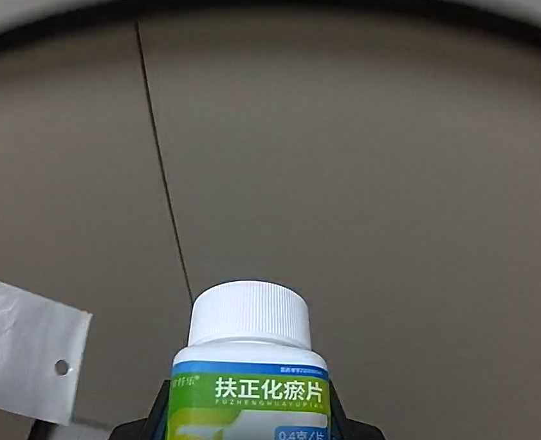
Estimate depth: pixel (128, 135). Measure in meters. Answer: 0.259 m
Roughly how far is pixel (128, 135) from pixel (270, 244) in the actual scene in meters? Answer: 0.133 m
what is distance of pixel (346, 72) to the camera
Measure in meters. Answer: 0.215 m
Check: pixel (520, 259) nearer than 0.18 m to camera? Reply YES or NO. Answer: NO
I'd like the distance from the camera to pixel (242, 148). Measure in meters. Answer: 0.257 m
Distance of pixel (270, 244) from the lens in meters? Answer: 0.305 m
How far is pixel (448, 97) from me, looking through this camera in meters? Answer: 0.212 m
